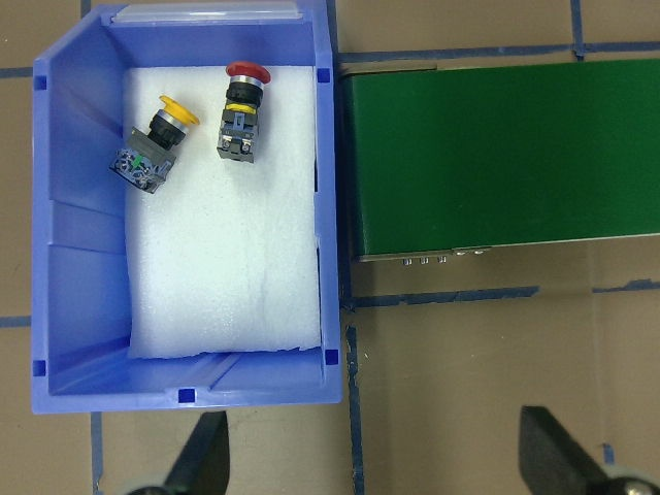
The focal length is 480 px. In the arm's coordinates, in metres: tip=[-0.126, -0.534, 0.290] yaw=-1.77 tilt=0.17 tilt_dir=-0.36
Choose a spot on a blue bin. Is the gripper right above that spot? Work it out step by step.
Blue bin: pixel (84, 371)
Spot straight below the gripper: (345, 351)
Error right in the image ≈ -0.185 m
Error up in the image ≈ -0.017 m
Image right, in the arm's axes = (cos(yaw), sin(yaw)) = (cos(-1.77), sin(-1.77)) = (-0.198, -0.980)
Image up, in the arm's axes = (-sin(yaw), cos(yaw)) = (0.980, -0.198)
Move = error right × image right + error up × image up = -0.185 × (-0.198, -0.980) + (-0.017) × (0.980, -0.198) = (0.020, 0.185) m
New position = tip + move = (-0.126, -0.534) + (0.020, 0.185) = (-0.106, -0.349) m
Length of the move = √(0.020² + 0.185²) = 0.186 m
Lined up (within 0.02 m)? 0.186 ≥ 0.02, so no
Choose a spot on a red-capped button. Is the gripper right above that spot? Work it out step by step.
Red-capped button: pixel (241, 67)
Spot straight below the gripper: (345, 351)
Error right in the image ≈ -0.080 m
Error up in the image ≈ 0.226 m
Image right, in the arm's axes = (cos(yaw), sin(yaw)) = (cos(-1.77), sin(-1.77)) = (-0.198, -0.980)
Image up, in the arm's axes = (-sin(yaw), cos(yaw)) = (0.980, -0.198)
Move = error right × image right + error up × image up = -0.080 × (-0.198, -0.980) + 0.226 × (0.980, -0.198) = (0.237, 0.034) m
New position = tip + move = (-0.126, -0.534) + (0.237, 0.034) = (0.111, -0.500) m
Length of the move = √(0.237² + 0.034²) = 0.239 m
Lined up (within 0.02 m)? 0.239 ≥ 0.02, so no
